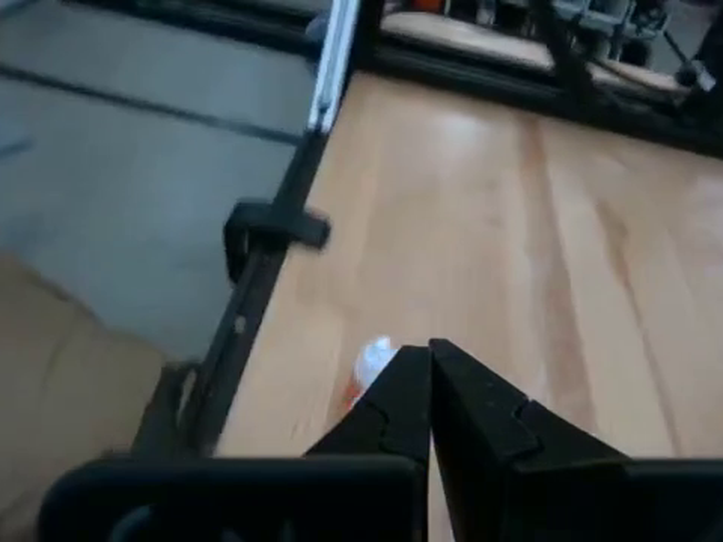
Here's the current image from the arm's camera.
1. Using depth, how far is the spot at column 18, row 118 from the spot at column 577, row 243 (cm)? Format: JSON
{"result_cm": 192.3}
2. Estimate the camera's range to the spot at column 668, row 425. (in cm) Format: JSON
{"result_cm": 25.8}
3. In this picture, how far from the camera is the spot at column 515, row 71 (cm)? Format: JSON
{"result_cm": 48.5}
